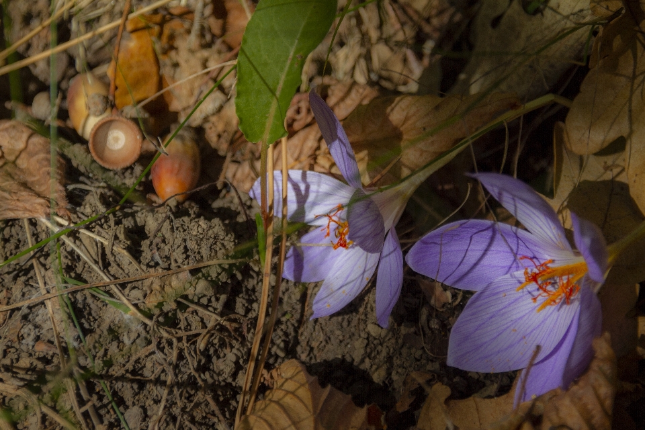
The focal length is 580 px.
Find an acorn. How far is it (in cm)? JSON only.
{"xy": [177, 168], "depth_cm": 18.8}
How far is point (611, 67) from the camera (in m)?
0.173
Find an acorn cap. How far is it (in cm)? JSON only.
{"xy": [115, 142], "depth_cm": 19.4}
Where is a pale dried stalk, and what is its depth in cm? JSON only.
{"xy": [265, 282], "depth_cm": 17.5}
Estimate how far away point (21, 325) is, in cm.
18.0
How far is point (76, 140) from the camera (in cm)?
20.3
